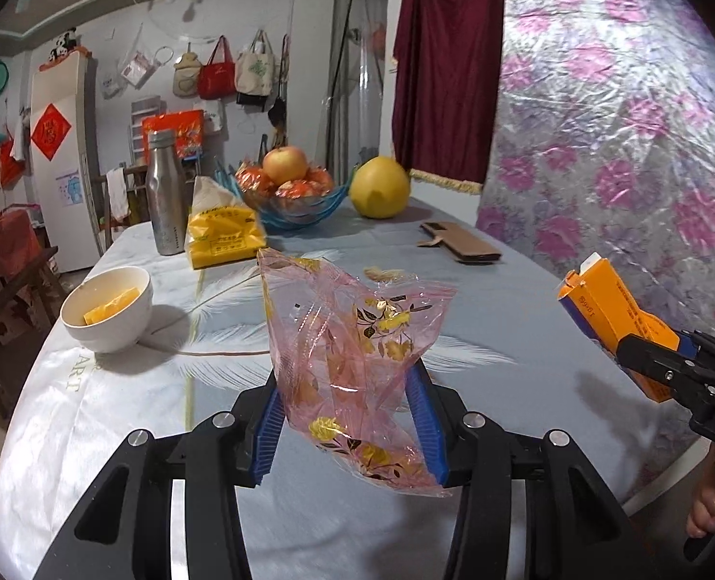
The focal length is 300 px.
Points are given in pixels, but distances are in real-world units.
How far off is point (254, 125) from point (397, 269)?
2.240 meters

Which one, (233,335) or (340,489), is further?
(233,335)

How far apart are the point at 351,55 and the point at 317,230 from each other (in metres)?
2.195

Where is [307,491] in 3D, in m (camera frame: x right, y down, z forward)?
(-0.031, 0.127, 0.154)

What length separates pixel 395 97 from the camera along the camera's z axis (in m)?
0.997

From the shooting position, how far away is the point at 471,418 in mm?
77

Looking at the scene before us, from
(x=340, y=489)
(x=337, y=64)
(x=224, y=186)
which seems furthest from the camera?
(x=337, y=64)

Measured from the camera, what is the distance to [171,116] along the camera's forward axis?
1.453 m

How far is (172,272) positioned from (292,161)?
0.895 feet

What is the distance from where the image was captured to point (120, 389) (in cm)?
19.4

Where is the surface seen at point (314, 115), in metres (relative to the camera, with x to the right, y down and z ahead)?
(-0.332, -1.385, 2.049)

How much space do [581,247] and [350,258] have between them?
49.0 cm

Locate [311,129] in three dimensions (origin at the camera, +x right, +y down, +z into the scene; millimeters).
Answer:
(-357, -1278, 2099)

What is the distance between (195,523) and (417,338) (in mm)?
98

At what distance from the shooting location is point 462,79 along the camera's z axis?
0.693 metres

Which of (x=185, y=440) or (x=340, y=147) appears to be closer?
(x=185, y=440)

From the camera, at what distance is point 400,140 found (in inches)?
40.97

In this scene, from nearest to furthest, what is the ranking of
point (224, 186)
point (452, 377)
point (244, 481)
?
point (244, 481)
point (452, 377)
point (224, 186)

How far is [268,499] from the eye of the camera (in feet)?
0.477

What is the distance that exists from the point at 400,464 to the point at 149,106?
2.612 m

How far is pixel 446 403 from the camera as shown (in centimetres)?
8.8

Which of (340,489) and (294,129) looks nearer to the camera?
(340,489)

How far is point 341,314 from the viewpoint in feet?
0.370
